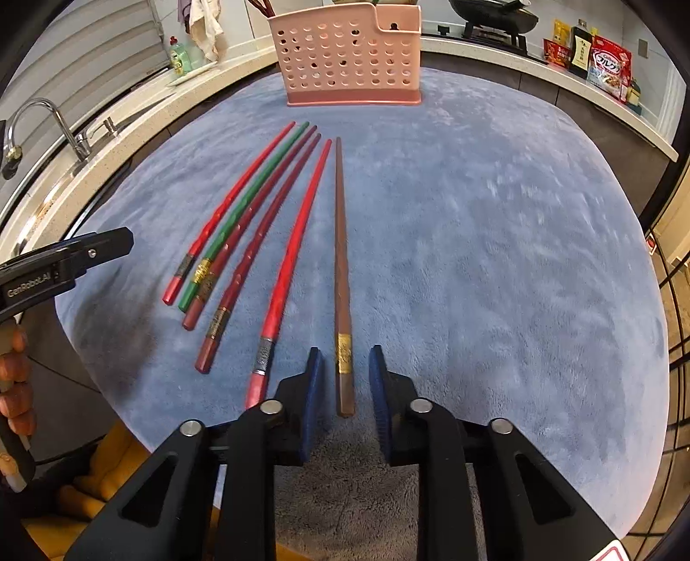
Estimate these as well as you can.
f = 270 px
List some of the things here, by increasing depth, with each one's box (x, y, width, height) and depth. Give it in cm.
brown chopstick: [335, 137, 20, 280]; 11.8 cm
red chopstick: [245, 139, 87, 270]; 12.3 cm
red chopstick: [195, 134, 126, 239]; 13.2 cm
red chopstick: [162, 121, 134, 185]; 15.9 cm

